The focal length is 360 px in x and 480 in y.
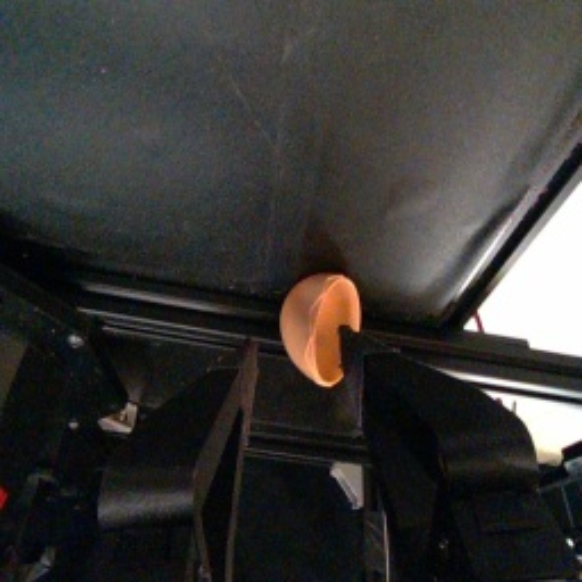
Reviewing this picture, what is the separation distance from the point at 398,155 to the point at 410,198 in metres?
0.018

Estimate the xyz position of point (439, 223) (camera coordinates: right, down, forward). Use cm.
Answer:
(6.3, -2.3, 15.3)

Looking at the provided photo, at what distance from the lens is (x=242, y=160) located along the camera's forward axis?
5.64 inches

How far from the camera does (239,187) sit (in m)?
0.153

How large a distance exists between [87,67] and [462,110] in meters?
0.130

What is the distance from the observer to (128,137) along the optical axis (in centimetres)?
14.2

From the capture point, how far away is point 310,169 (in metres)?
0.143

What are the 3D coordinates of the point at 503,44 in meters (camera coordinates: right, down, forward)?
(0.062, -0.055, 0.104)

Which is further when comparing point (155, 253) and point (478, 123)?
point (155, 253)

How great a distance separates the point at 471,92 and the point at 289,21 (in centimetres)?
6.0

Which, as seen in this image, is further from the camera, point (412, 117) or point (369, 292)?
point (369, 292)

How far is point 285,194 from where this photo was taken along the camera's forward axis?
153mm

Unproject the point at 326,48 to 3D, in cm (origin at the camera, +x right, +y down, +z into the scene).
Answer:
(1.1, -5.7, 11.1)

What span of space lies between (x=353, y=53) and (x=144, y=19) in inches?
2.60

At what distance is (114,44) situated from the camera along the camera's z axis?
0.384 feet

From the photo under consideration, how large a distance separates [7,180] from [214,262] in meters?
0.100

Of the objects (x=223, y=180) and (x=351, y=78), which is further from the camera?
(x=223, y=180)

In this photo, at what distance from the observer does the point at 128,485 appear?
0.227ft

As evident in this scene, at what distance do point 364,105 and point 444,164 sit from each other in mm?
36

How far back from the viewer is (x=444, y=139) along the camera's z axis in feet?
0.415

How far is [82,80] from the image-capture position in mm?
128
